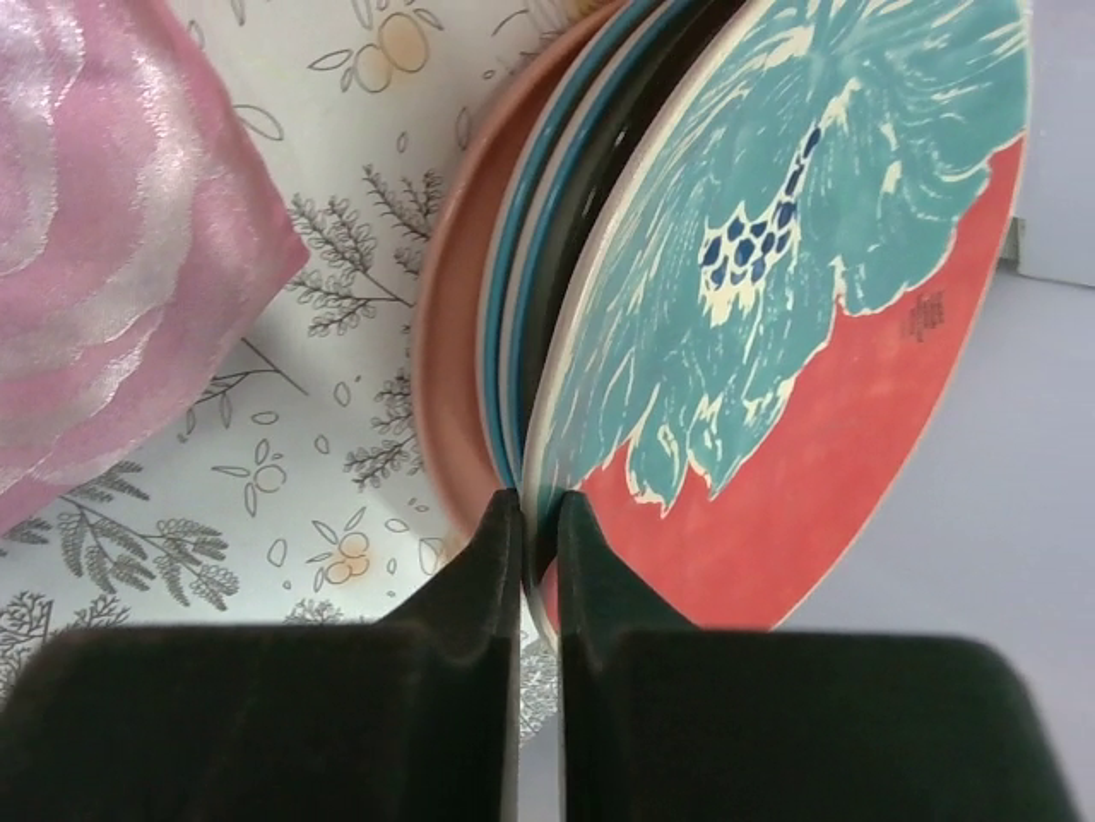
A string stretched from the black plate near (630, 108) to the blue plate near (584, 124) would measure 0.4 in.
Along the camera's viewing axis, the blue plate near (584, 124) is 5.6 in out.
